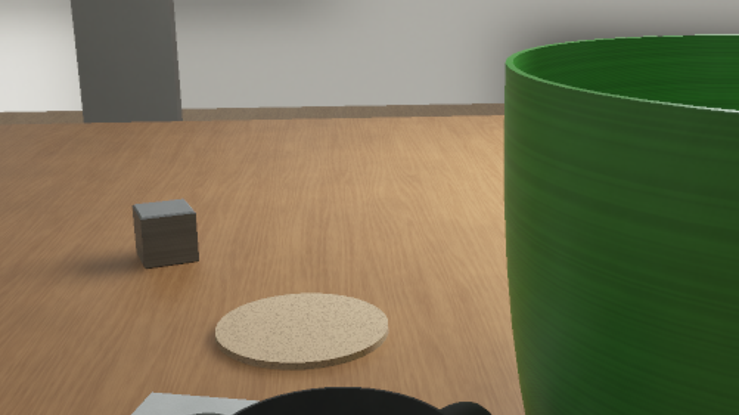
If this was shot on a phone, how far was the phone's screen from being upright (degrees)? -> Approx. 16°.
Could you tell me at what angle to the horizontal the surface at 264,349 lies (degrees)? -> Approx. 0°.
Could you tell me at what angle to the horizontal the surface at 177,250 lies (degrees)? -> Approx. 90°.
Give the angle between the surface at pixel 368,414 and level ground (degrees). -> Approx. 89°.
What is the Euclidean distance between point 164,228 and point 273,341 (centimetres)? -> Approx. 15.5 cm.
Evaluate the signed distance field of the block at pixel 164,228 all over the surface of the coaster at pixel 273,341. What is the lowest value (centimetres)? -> Approx. 9.2 cm.
